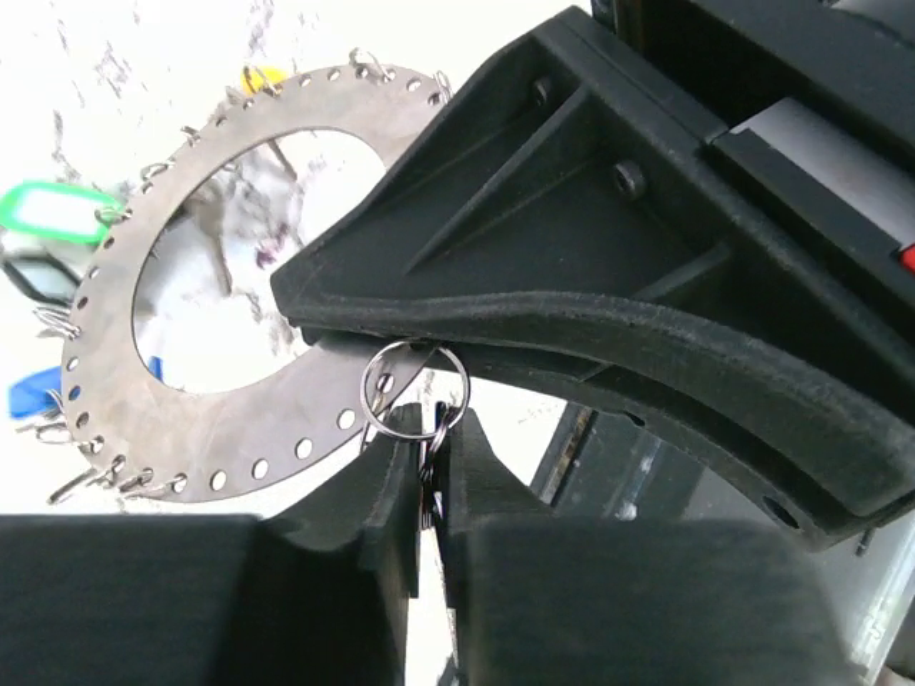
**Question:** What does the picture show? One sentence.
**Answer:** A black gripper is close to a flat metal ring with holes along its edge, which has small wire rings and colored tags attached to it.

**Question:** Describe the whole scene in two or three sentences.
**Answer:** A flat metal ring with small holes around its rim lies over a white surface with dark marks, with wire rings and green, blue, black and yellow items around its edge. A large black ribbed part covers the right side of the view, and dark gripper fingers reach up from the bottom toward a thin wire ring.

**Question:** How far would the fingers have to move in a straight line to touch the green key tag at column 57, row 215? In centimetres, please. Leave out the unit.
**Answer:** 19.4

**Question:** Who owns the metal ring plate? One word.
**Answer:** Unknown

